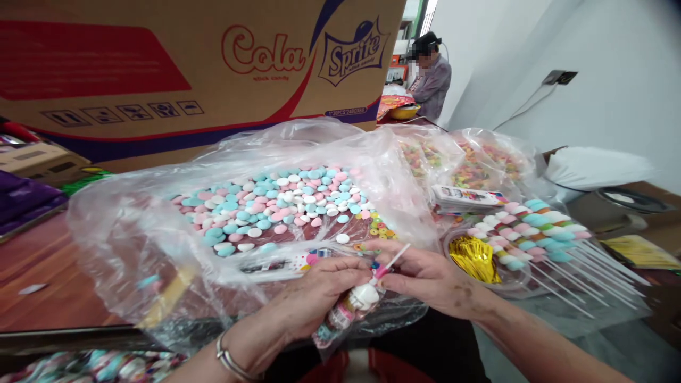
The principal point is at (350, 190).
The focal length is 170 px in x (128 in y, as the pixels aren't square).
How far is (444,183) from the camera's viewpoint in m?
0.405

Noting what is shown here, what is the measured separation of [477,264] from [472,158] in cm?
38.5

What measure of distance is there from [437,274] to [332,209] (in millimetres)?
255

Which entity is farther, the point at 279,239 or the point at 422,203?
the point at 279,239

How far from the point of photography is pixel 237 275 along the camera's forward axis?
0.258m

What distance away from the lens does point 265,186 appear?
35.4cm

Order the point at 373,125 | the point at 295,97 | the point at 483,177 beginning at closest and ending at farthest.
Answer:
the point at 295,97 → the point at 483,177 → the point at 373,125

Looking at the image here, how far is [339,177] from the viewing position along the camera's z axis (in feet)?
1.197

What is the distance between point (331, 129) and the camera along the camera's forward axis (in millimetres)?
376

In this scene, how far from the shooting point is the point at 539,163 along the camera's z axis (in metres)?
0.402

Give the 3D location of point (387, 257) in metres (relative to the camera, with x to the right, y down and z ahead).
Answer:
(0.044, 0.106, 0.199)

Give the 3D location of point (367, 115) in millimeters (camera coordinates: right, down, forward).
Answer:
(53, -319, 534)

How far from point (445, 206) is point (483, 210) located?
10.4cm

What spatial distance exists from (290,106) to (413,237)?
1.526 ft

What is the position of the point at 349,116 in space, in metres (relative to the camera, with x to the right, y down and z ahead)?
(-0.005, -0.300, 0.510)

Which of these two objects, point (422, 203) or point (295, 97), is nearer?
point (422, 203)

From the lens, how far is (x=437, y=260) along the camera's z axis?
0.587 feet

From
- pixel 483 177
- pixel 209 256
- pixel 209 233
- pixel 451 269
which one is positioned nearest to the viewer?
pixel 451 269

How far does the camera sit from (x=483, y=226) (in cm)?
34.3

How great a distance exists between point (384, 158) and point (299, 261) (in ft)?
0.935

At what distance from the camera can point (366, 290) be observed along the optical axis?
0.183 m

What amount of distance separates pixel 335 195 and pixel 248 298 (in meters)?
0.268
